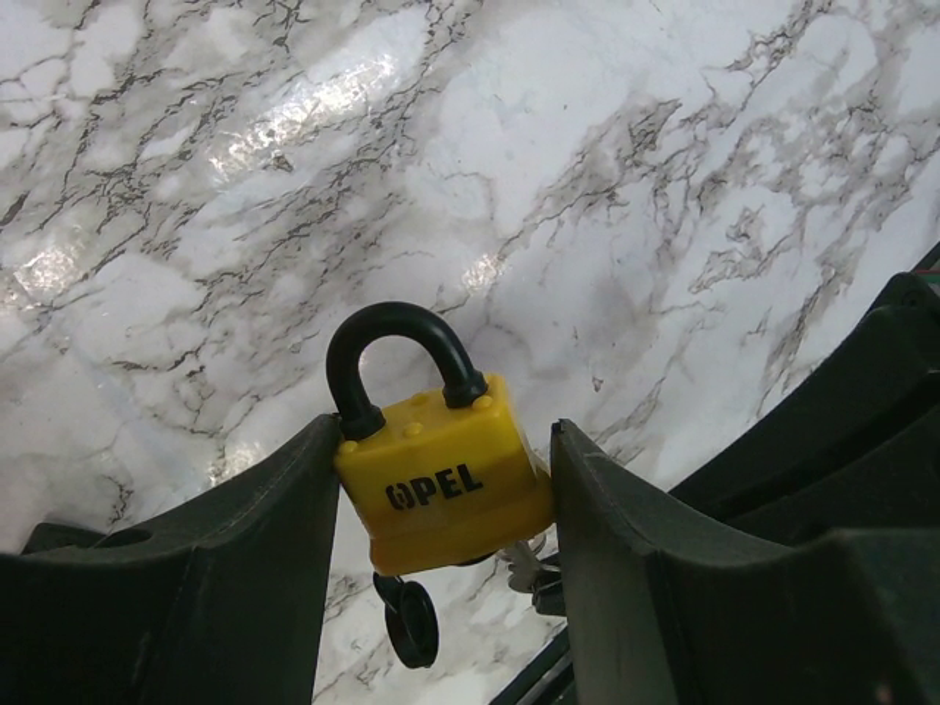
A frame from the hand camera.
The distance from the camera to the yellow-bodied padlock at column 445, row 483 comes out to 5 in.
